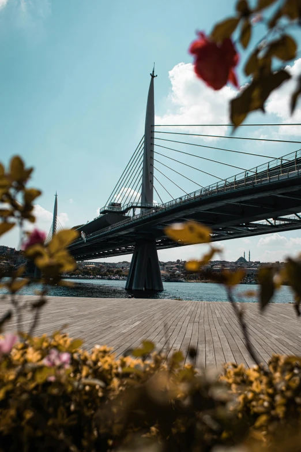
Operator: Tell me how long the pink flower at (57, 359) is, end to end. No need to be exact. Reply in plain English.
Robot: Around 5 cm, longest side.
